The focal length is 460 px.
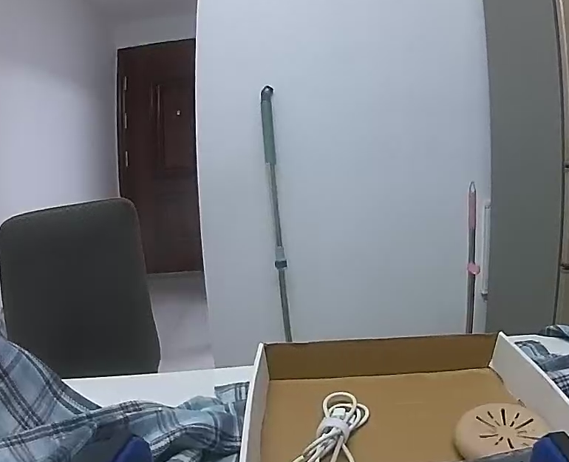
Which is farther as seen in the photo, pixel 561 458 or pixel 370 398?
pixel 370 398

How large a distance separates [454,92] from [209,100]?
79.0cm

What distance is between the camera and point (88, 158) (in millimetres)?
3402

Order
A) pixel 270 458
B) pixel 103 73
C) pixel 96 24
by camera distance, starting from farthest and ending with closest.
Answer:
1. pixel 103 73
2. pixel 96 24
3. pixel 270 458

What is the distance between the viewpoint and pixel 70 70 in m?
2.997

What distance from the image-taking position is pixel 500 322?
134.7 centimetres

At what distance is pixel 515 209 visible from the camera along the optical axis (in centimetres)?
123.4

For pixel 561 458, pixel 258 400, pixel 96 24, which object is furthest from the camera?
pixel 96 24

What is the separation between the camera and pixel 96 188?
3.576m

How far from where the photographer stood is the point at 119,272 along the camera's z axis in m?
1.026

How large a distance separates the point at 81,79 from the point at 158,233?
5.208 ft

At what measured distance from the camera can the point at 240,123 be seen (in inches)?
55.52

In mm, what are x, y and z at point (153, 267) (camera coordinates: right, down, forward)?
(-1236, 311, 4147)

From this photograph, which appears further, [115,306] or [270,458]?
[115,306]

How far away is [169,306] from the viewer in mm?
3361

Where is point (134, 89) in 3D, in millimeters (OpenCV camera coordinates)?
(-1401, -1336, 3939)

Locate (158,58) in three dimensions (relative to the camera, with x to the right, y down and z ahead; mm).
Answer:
(-1182, -1615, 3886)

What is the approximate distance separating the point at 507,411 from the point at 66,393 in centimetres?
34.6

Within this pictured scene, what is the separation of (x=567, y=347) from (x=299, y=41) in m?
1.213

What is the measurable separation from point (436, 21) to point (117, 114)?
11.098ft

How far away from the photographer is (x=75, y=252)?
3.129ft

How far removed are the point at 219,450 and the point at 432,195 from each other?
1272 mm

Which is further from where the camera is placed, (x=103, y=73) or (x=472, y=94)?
(x=103, y=73)
